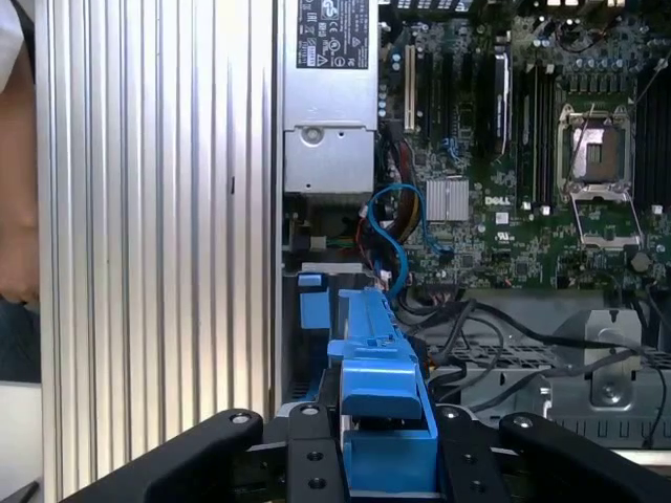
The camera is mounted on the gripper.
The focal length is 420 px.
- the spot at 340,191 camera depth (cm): 29
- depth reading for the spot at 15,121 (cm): 48
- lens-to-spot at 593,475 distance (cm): 9
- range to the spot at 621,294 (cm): 44
